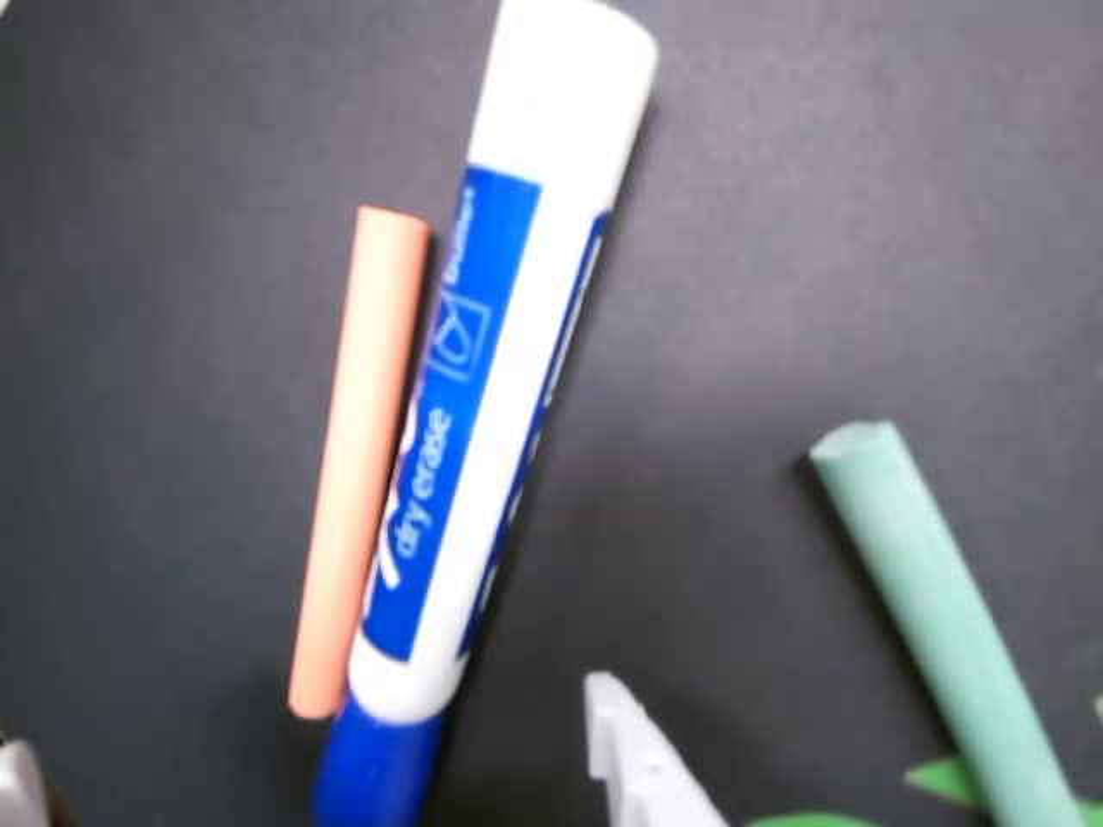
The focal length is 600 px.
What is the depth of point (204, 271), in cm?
9.9
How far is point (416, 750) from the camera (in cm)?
9.2
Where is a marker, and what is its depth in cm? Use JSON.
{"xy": [569, 78], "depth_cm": 6.1}
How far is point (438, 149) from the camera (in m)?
0.085
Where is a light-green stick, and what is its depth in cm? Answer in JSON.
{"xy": [864, 460], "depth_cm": 6.9}
